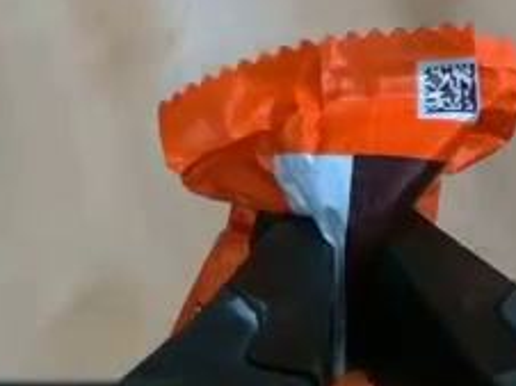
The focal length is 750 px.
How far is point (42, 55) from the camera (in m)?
0.345
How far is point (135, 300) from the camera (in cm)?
28.5
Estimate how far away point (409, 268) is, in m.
0.081
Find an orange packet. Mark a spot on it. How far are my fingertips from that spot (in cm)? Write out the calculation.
Where the fingertips would meet: at (360, 231), depth ~ 10.9 cm
Orange packet: at (320, 133), depth ~ 9.3 cm
Forward = object depth - fingertip depth = 9.3 - 10.9 = -1.6 cm
Right of the fingertips ~ -0.6 cm
Down from the fingertips ~ -1.5 cm
Distance = sqrt(forward**2 + right**2 + down**2) = sqrt((-1.6)**2 + (-0.6)**2 + (-1.5)**2) = 2.3 cm
